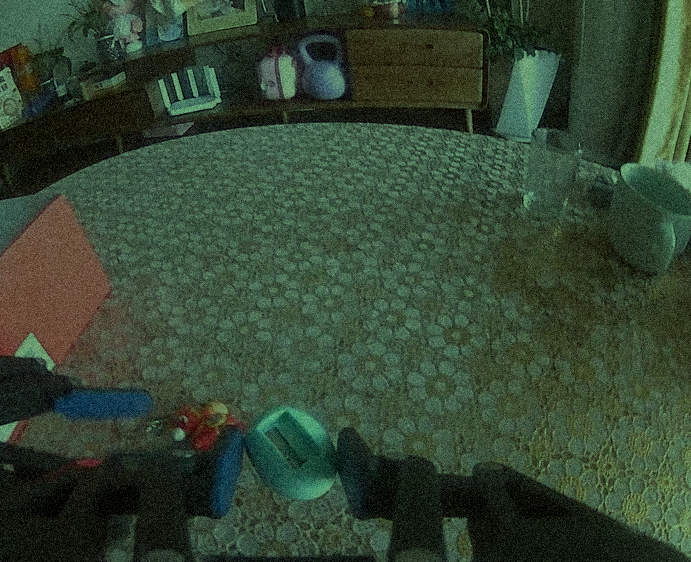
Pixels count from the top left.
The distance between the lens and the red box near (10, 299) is 24.1 centimeters.
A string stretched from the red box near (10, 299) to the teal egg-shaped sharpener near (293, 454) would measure 25.0 centimeters.
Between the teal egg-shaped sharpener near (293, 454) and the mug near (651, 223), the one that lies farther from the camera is the mug.
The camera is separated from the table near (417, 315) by 31.3 centimeters.
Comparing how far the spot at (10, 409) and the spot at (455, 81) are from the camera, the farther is the spot at (455, 81).
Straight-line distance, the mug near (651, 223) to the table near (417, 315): 22.1 centimeters.
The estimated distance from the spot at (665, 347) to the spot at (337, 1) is 183.6 centimeters.
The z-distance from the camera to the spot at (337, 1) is 159.1 centimeters.
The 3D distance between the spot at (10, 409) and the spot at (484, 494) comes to 20.6 centimeters.
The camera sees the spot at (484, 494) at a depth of 7.8 centimeters.
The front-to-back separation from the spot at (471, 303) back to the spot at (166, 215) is 12.6 centimeters.
